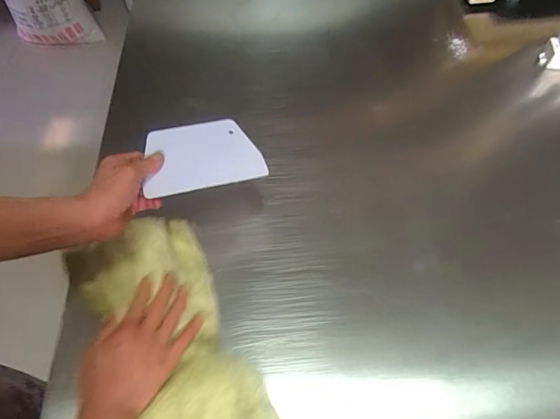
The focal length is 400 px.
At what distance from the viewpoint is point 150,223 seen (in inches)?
21.15

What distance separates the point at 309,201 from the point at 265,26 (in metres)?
1.913

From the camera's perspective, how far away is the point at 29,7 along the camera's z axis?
6.304 feet

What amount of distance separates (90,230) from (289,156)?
1.097 feet

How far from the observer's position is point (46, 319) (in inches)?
66.72

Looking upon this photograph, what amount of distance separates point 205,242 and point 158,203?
0.094 metres

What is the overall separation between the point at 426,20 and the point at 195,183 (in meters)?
1.211

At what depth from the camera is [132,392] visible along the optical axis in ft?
1.352

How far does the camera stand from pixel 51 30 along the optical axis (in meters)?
2.018

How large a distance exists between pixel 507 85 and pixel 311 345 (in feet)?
4.423

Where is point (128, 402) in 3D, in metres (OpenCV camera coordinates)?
(-0.153, 0.195, 0.404)

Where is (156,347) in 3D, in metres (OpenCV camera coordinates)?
(-0.141, 0.157, 0.454)

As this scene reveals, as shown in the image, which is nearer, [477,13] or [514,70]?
[477,13]

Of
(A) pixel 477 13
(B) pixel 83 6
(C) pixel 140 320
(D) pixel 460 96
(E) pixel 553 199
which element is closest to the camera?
(C) pixel 140 320

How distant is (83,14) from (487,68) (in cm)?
196.8

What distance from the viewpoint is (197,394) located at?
0.426 m

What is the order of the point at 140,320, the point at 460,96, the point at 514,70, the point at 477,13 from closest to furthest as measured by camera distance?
the point at 140,320, the point at 477,13, the point at 514,70, the point at 460,96

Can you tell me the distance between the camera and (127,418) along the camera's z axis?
1.299ft

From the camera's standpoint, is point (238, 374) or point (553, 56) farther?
point (553, 56)

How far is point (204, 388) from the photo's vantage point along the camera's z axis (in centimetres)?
42.8

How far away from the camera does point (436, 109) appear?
1718 millimetres

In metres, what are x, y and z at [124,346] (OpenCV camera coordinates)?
(-0.171, 0.150, 0.439)

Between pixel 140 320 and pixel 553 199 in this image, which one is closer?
pixel 140 320
